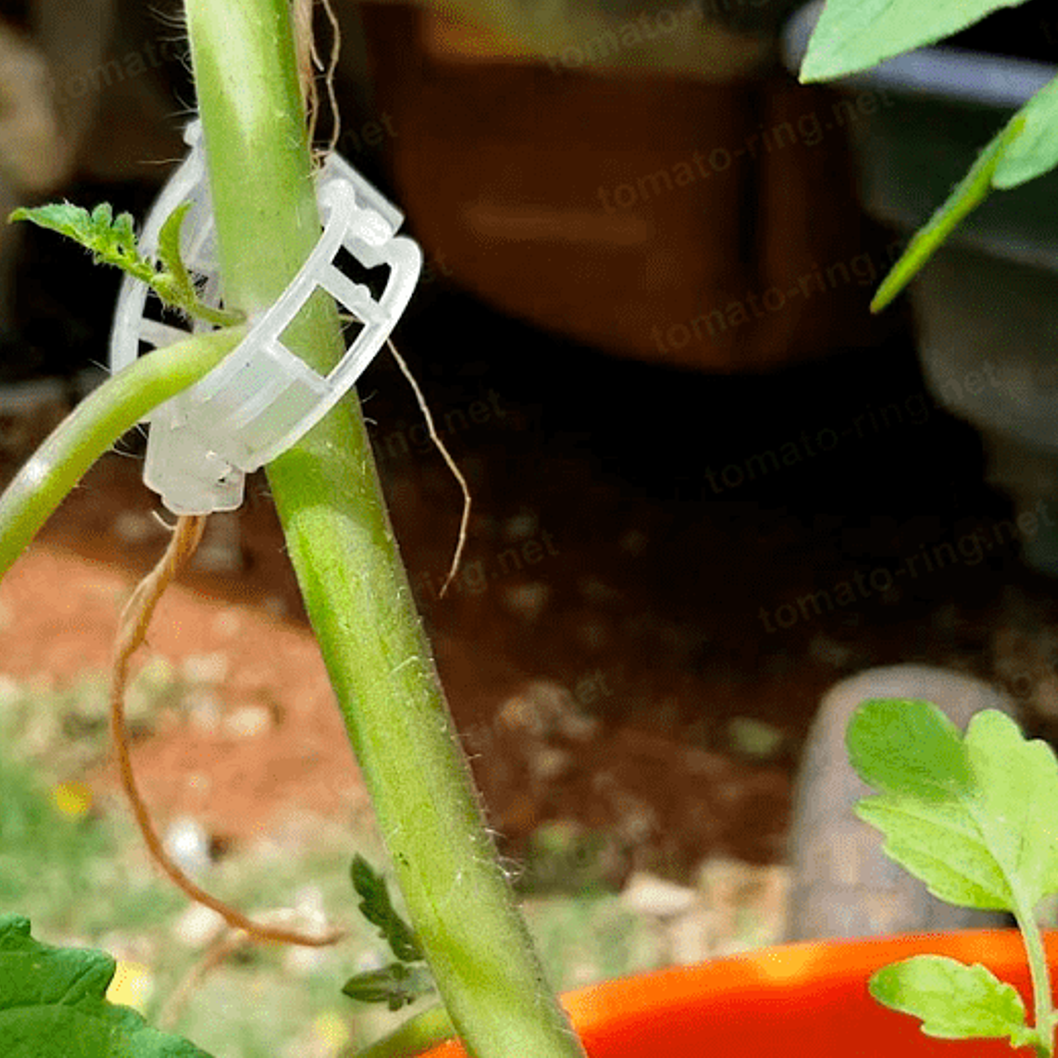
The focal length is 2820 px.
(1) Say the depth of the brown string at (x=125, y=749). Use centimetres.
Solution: Looks like 24.2 centimetres.
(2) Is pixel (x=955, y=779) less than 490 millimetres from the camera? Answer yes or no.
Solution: yes
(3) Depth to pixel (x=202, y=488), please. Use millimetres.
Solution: It's about 221 millimetres away.
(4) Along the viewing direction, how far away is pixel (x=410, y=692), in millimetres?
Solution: I'd say 221 millimetres.
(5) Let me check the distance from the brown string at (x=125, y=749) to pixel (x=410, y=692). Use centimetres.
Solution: I'd say 3.3 centimetres.
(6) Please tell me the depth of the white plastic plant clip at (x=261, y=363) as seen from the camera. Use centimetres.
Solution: Approximately 21.4 centimetres.
